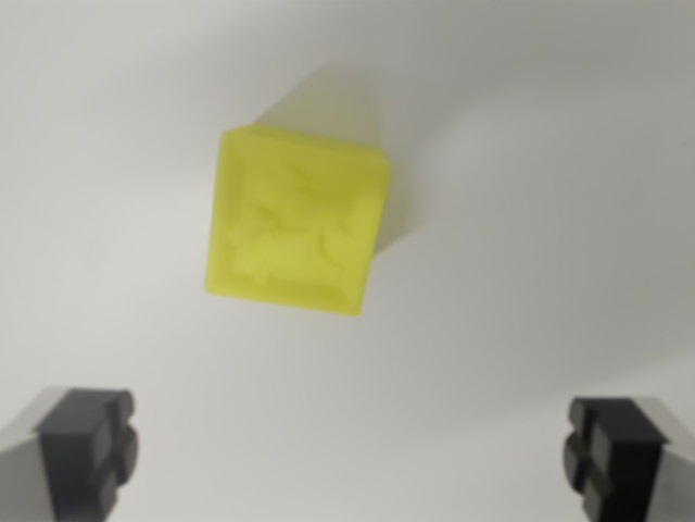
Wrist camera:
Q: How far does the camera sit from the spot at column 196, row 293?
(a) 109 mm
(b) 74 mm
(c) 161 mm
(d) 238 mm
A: d
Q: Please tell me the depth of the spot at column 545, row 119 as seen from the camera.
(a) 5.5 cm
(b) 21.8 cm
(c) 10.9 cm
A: b
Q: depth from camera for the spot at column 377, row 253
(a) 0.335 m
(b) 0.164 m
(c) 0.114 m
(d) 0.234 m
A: d
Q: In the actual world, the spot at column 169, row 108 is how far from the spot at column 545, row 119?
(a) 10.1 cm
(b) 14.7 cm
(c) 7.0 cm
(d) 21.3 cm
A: b
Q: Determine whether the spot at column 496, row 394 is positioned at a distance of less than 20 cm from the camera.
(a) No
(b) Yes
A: a
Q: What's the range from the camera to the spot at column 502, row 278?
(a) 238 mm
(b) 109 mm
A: a
